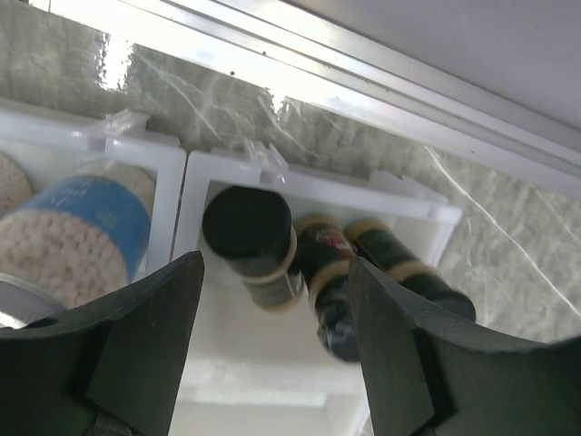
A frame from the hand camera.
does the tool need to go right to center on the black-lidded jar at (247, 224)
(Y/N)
N

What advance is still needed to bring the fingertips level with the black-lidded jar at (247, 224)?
1.0 inches

